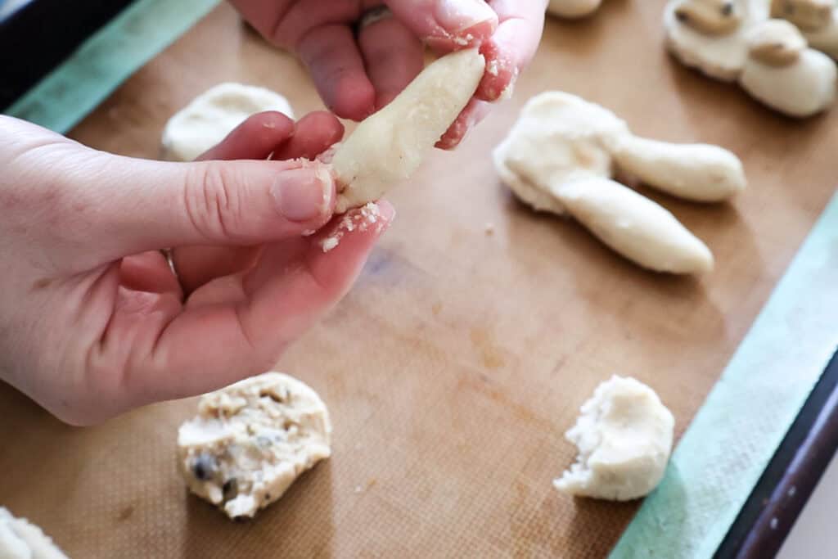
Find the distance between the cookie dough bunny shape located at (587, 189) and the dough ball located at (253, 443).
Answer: 13.3 centimeters
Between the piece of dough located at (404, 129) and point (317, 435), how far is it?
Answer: 10.3 centimeters
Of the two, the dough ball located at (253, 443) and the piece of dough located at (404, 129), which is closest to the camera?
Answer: the piece of dough
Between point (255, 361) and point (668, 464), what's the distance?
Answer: 12.3 centimeters
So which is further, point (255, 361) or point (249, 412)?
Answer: point (249, 412)
